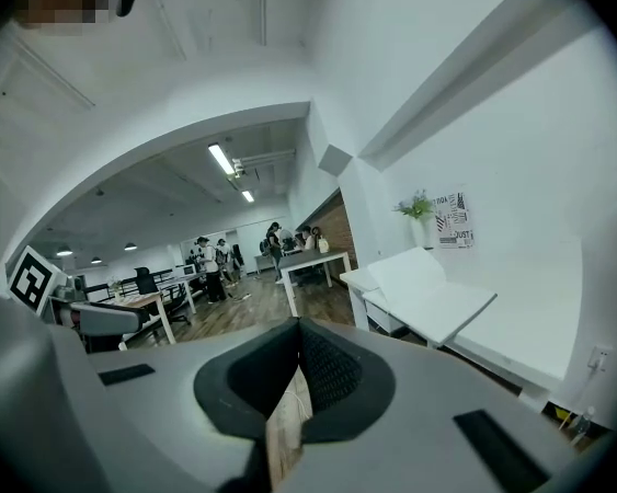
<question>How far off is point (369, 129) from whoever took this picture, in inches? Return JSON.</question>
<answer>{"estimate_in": 34.8}</answer>
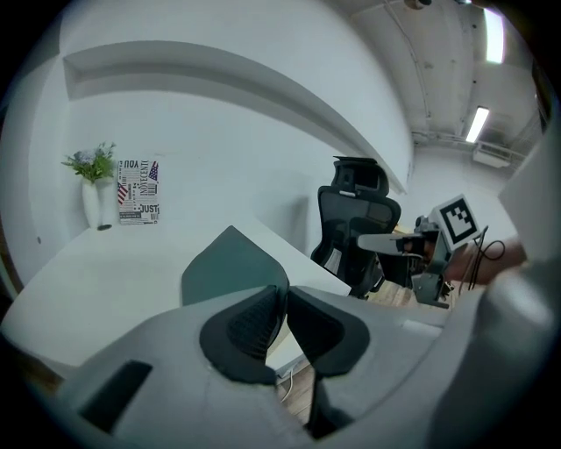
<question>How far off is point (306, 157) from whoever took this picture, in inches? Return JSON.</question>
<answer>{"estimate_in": 33.2}</answer>
